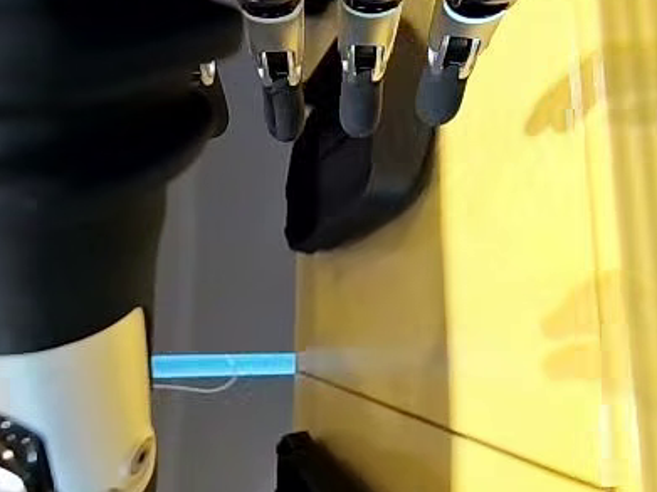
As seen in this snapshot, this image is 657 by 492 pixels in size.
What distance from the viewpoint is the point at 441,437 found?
28.7 cm

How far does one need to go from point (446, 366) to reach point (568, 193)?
0.128 metres

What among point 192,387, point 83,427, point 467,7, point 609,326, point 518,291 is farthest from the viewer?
point 192,387

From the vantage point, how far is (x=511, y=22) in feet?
0.734

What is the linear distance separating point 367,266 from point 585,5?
254 millimetres

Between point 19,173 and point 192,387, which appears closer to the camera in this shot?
point 19,173

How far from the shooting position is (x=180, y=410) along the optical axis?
0.807 m

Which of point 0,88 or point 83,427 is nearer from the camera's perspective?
point 0,88

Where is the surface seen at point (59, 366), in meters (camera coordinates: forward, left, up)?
(0.070, 0.035, -0.015)

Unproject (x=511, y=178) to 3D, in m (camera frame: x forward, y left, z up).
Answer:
(0.226, -0.079, 0.029)

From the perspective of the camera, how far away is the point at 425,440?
30.3 centimetres

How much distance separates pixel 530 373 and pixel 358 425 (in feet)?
0.744

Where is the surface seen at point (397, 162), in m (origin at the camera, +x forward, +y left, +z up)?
(0.327, -0.043, 0.053)

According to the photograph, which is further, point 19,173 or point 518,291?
point 518,291

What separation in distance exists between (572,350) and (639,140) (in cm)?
7.4

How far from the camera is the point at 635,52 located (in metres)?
0.177

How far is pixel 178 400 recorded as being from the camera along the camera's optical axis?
807 millimetres

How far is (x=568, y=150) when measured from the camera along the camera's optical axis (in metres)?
0.190

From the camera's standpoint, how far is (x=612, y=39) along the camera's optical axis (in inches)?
6.94

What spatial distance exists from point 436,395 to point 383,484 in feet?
0.336

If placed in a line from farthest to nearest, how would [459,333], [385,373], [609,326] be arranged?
[385,373] → [459,333] → [609,326]

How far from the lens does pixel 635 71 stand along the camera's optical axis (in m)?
0.177

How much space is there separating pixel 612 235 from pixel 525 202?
4.9 centimetres
